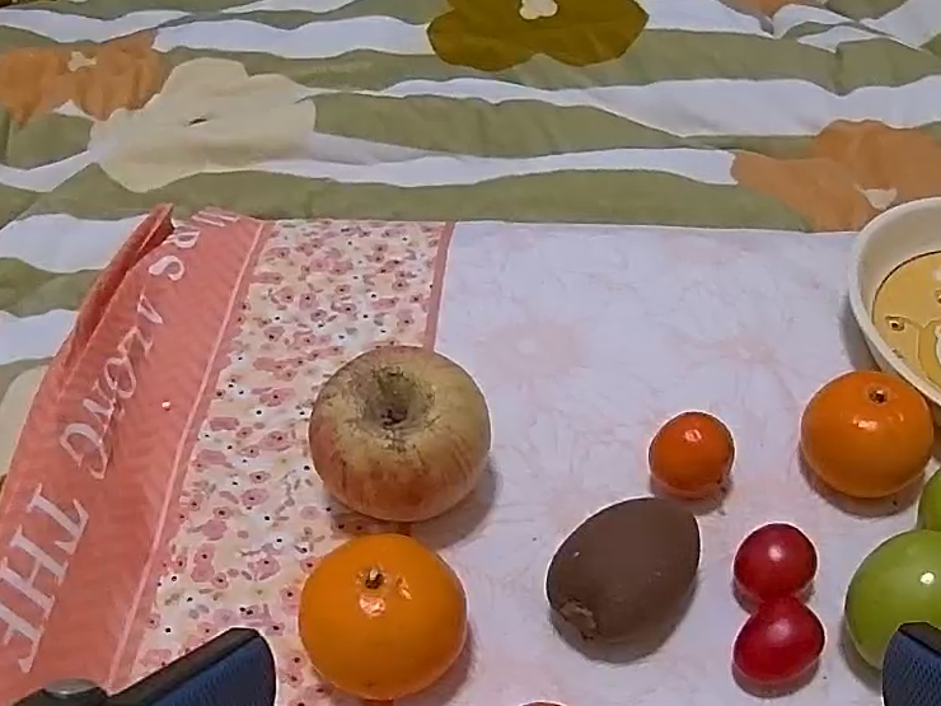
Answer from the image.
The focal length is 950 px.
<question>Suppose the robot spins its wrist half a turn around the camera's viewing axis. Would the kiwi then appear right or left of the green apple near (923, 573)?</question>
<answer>Right</answer>
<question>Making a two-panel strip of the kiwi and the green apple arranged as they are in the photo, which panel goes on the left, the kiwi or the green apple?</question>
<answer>The kiwi</answer>
